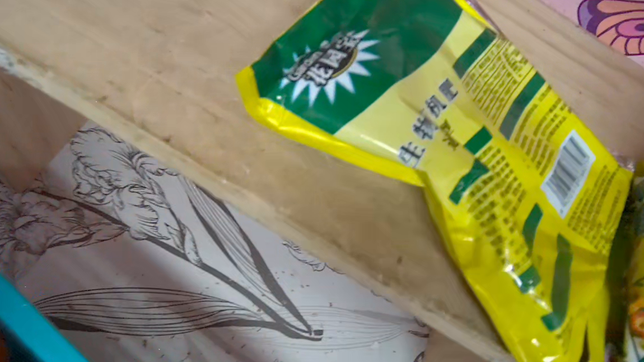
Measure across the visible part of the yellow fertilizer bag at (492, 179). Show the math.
True size ≈ 14.1 cm
Edges: (313, 6), (604, 287)
Size in pixels = sqrt((604 - 313)^2 + (287 - 6)^2) = 405 px
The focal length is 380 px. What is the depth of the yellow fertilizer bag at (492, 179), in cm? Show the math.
Distance from the camera = focal length * true size / size in pixels = 380 * 14.1 / 405 = 13.2 cm
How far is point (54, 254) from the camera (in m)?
0.302
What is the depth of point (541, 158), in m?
0.148
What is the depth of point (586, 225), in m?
0.149
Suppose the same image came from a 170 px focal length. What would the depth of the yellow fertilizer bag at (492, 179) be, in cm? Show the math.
Distance from the camera = focal length * true size / size in pixels = 170 * 14.1 / 405 = 5.9 cm
